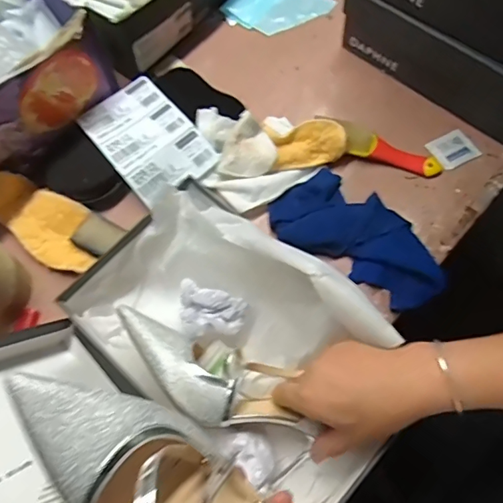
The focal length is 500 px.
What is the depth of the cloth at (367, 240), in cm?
54.2
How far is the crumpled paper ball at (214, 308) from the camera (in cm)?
48.2
